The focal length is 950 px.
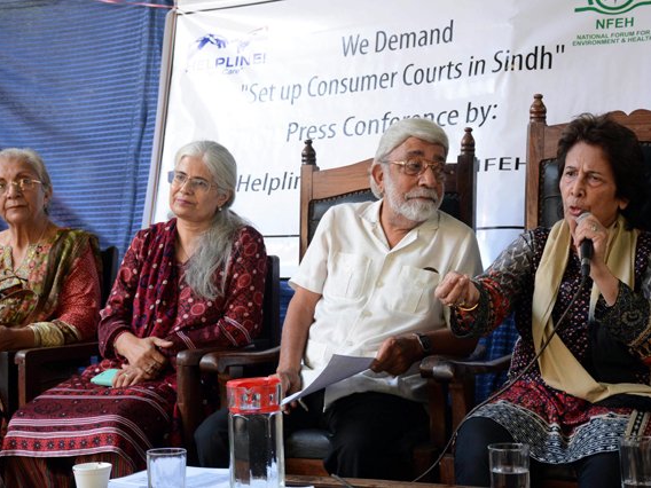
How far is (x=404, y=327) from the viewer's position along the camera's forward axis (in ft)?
8.48

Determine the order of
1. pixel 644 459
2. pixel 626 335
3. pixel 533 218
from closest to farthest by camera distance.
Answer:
pixel 644 459
pixel 626 335
pixel 533 218

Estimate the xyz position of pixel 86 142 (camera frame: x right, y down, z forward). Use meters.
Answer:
(-1.04, -0.44, 4.12)

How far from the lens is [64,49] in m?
4.18

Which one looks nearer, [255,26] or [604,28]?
[604,28]

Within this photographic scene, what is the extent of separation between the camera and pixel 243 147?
3.62 metres

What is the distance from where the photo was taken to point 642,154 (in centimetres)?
242

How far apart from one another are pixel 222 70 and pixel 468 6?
102cm

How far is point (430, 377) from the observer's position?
2.28 meters

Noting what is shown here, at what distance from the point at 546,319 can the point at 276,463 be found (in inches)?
38.1

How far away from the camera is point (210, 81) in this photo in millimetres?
3735

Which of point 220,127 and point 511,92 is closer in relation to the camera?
point 511,92

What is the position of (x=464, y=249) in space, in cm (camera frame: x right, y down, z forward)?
(39, 1, 264)

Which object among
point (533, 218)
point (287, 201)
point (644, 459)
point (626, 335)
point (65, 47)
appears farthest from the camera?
point (65, 47)

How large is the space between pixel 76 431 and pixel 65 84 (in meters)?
2.00

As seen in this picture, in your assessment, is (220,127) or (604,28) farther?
(220,127)

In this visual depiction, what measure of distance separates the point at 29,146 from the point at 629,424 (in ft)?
9.84

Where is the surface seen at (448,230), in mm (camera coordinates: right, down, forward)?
(350, -37, 2694)

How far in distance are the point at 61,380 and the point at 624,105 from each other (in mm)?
1999

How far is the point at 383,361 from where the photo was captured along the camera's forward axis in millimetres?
2384

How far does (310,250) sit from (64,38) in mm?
2010

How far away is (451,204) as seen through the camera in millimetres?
2860

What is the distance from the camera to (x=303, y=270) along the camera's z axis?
9.10 feet
